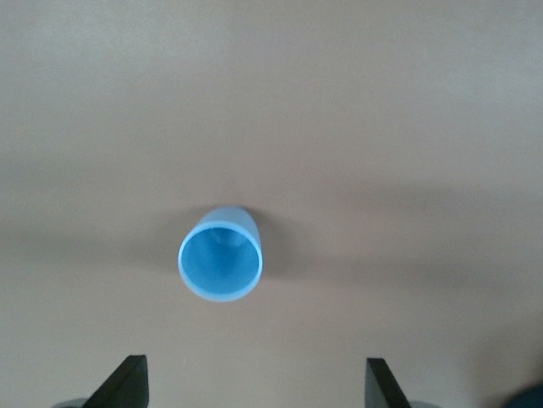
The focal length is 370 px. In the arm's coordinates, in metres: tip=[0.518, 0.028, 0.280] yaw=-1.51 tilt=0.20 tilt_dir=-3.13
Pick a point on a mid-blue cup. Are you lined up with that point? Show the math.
Mid-blue cup: at (221, 254)
Where the gripper would land: (275, 207)
Gap right in the picture ~ -0.062 m
Gap up in the picture ~ -0.048 m
Picture right, in the arm's axes = (cos(yaw), sin(yaw)) = (cos(-1.51), sin(-1.51)) = (0.061, -0.998)
Picture up, in the arm's axes = (-sin(yaw), cos(yaw)) = (0.998, 0.061)
Move = gap right * picture right + gap up * picture up = -0.062 * (0.061, -0.998) + (-0.048) * (0.998, 0.061) = (-0.052, 0.059) m
Target = tip + move = (0.518, 0.028) + (-0.052, 0.059) = (0.466, 0.087) m
Distance to move = sqrt((-0.052)**2 + 0.059**2) = 0.079 m
Lined up (within 0.02 m)? 0.079 >= 0.02, so no
